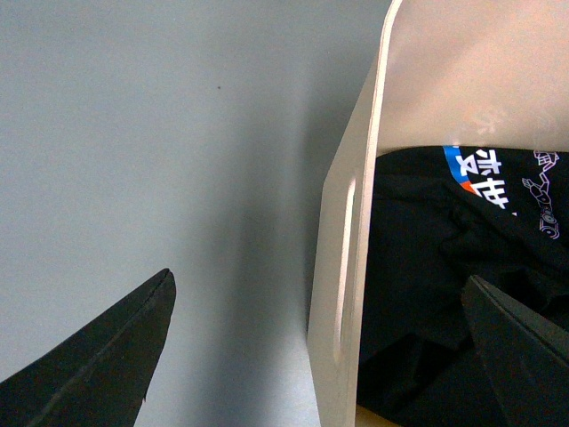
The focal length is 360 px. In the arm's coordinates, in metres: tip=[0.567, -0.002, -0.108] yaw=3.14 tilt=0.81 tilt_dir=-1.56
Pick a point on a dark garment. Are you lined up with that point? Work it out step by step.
Dark garment: pixel (489, 218)
Spot straight below the gripper: (294, 309)
Error right in the image ≈ 0.145 m
Error up in the image ≈ 0.067 m
Image right, in the arm's axes = (cos(yaw), sin(yaw)) = (cos(3.14), sin(3.14)) = (-1.000, 0.002)
Image up, in the arm's axes = (-sin(yaw), cos(yaw)) = (-0.002, -1.000)
Move = error right × image right + error up × image up = 0.145 × (-1.000, 0.002) + 0.067 × (-0.002, -1.000) = (-0.145, -0.067) m
New position = tip + move = (0.567, -0.002) + (-0.145, -0.067) = (0.422, -0.069) m
Length of the move = √((-0.145)² + (-0.067)²) = 0.160 m
Lined up (within 0.02 m)? 0.160 ≥ 0.02, so no
